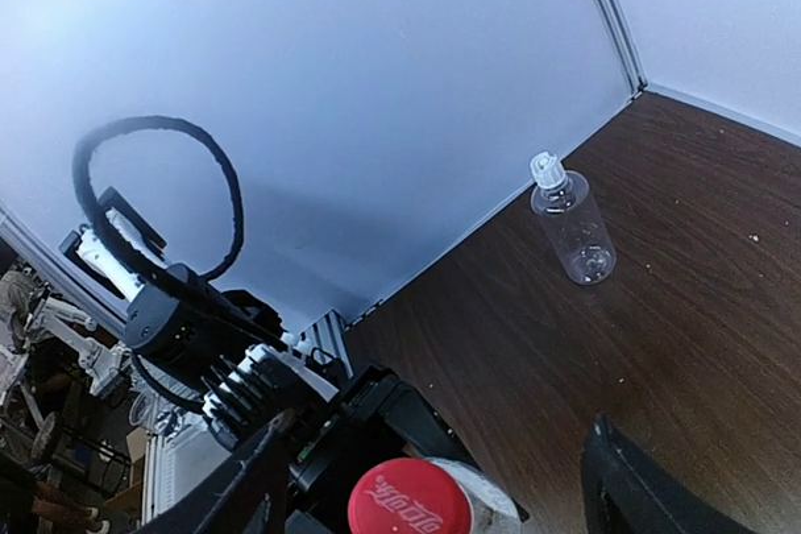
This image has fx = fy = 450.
In a horizontally flipped copy of this photo, is the bottle located at (x=563, y=203) to the right or left of the red cap located at (x=405, y=495)?
Left

Sweeping your eyes across from the left edge, would the bottle located at (x=563, y=203) be seen after or before the midpoint?
After

Suppose a check flags an error unless the white cap located at (x=546, y=165) sits right of the gripper from the camera's view. Would the check pass?
Yes

If a robot used the white cap located at (x=546, y=165)'s position as its estimate of where the red cap located at (x=405, y=495) is, which way would that estimate be off in the image, right or left?
Right

If a depth image from this camera shows near things brighter, would the red cap located at (x=405, y=495) appear darker than the white cap located at (x=546, y=165)?
No

If you crop this photo a little at a time from the bottom edge, which of the red cap located at (x=405, y=495) or the white cap located at (x=546, y=165) gets cut off first?
The red cap

